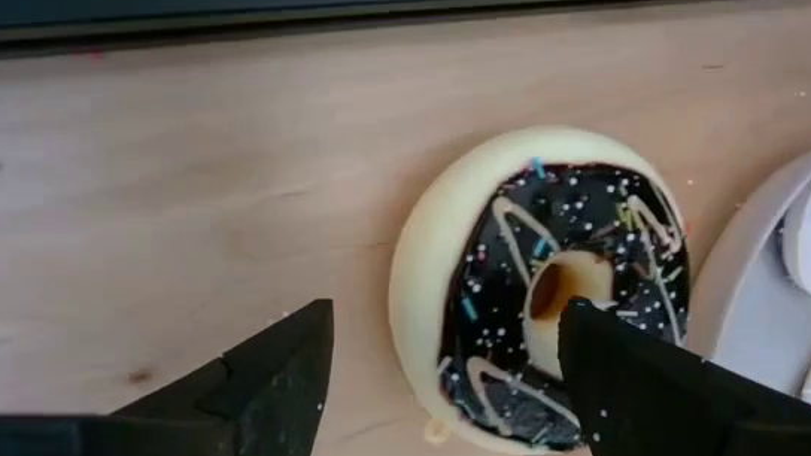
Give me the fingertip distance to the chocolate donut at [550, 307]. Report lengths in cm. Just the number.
3.3
